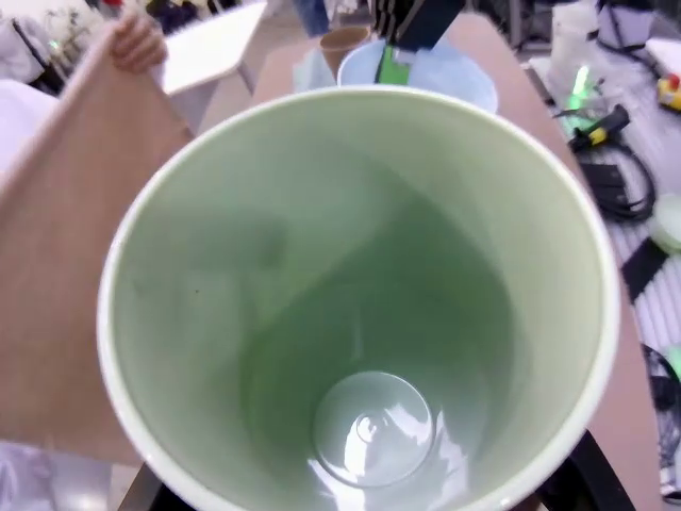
From the viewpoint of this photo, the point at x=219, y=27 is 123.0 cm away.
Between the point at x=219, y=27 and the point at x=38, y=71, the distance is 277.5 cm.
The camera is separated from the point at x=521, y=193 by 9.2 cm.
In camera coordinates, the point at x=668, y=366 has a depth of 42.9 cm.
The point at x=220, y=175 is at a depth of 10.2 cm.
The vector from the point at x=522, y=96 to the point at x=341, y=51 has a length of 35.0 cm.
